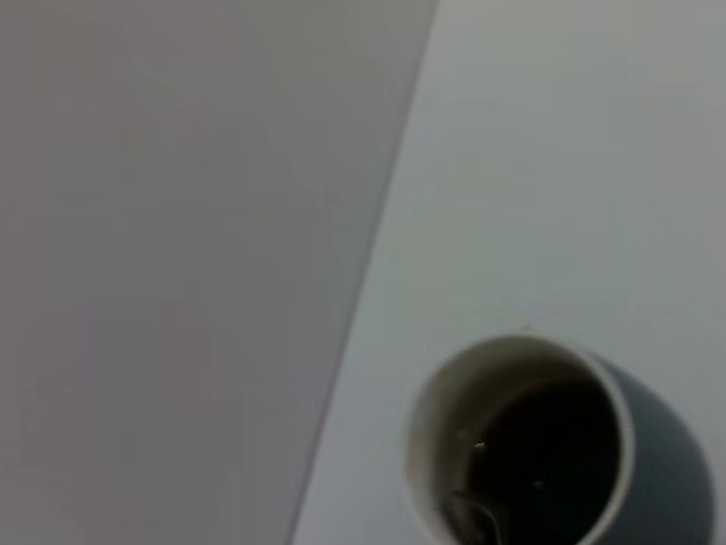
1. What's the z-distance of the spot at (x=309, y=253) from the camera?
41 cm.
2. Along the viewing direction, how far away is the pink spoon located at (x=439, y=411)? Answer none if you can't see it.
none
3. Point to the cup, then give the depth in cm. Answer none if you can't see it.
(x=654, y=465), 29 cm
